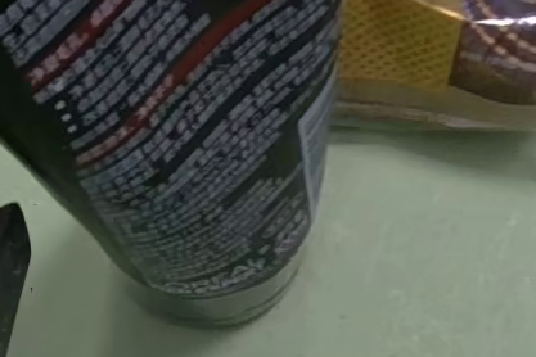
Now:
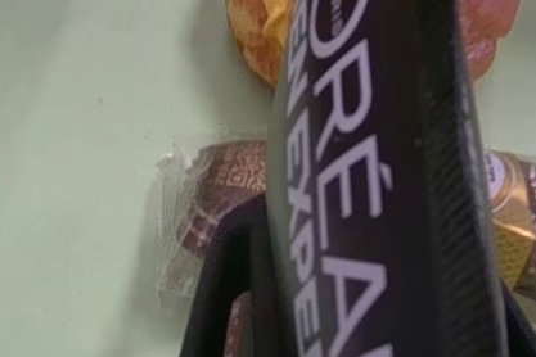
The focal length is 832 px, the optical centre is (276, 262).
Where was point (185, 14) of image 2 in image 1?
out of view
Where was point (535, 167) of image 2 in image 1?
out of view
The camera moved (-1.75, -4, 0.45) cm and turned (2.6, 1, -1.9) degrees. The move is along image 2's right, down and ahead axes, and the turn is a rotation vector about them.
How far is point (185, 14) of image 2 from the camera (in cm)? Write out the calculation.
Match in image 1: out of view, so can't triangulate
Estimated depth ≈ 25.0 cm
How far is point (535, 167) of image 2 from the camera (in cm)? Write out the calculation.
Match in image 1: out of view, so can't triangulate
Estimated depth ≈ 20.4 cm
